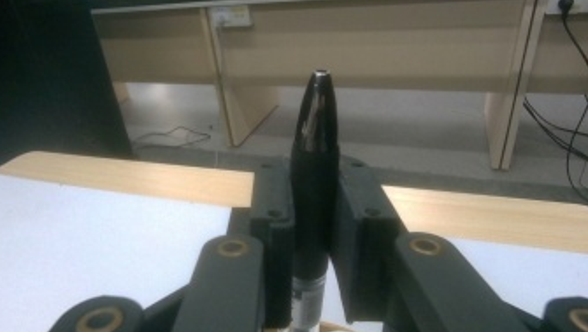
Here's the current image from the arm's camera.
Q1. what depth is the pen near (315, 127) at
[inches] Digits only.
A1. 3.4

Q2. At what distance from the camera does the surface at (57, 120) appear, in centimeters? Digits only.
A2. 121.5

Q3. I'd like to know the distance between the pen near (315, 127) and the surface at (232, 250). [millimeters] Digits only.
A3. 34

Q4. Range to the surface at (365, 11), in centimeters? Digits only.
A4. 139.9

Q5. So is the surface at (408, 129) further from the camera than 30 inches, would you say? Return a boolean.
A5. True

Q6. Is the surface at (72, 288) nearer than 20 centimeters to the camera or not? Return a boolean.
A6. False

